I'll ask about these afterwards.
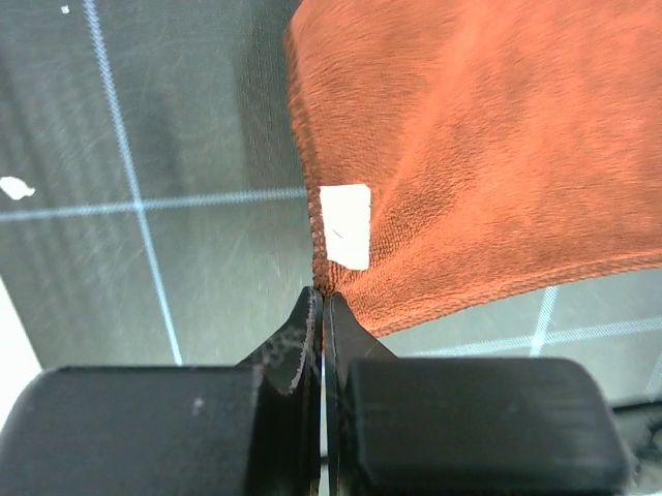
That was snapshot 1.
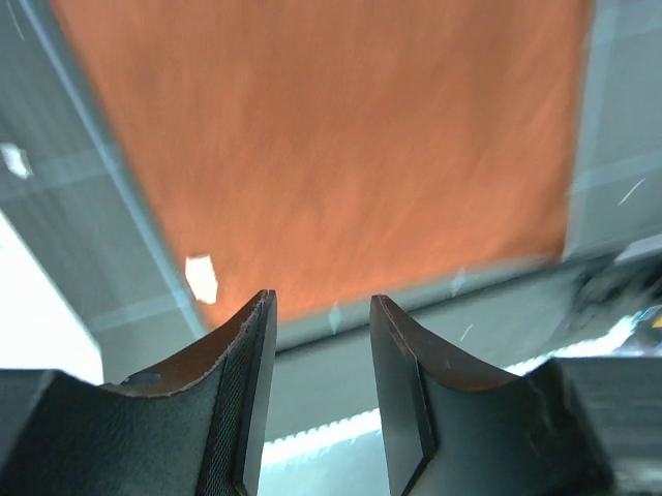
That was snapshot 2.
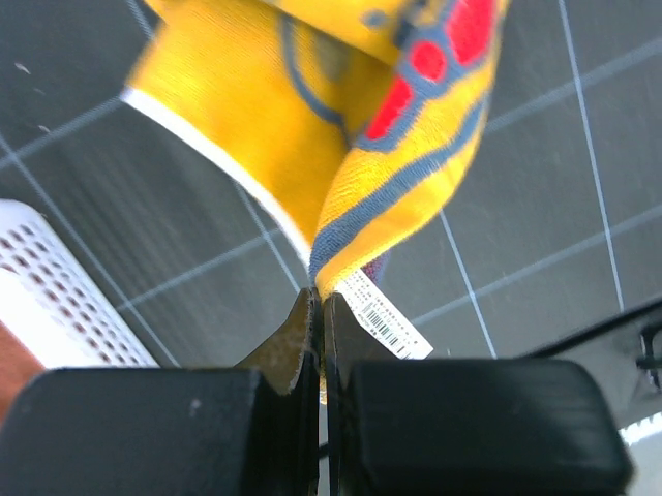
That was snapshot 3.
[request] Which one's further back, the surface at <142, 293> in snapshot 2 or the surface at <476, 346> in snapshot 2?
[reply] the surface at <476, 346> in snapshot 2
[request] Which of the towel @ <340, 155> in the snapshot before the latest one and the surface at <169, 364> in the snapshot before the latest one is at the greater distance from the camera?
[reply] the towel @ <340, 155> in the snapshot before the latest one
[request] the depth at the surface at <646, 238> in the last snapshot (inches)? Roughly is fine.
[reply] 11 inches
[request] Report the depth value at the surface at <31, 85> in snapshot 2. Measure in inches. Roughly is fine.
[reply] 8 inches
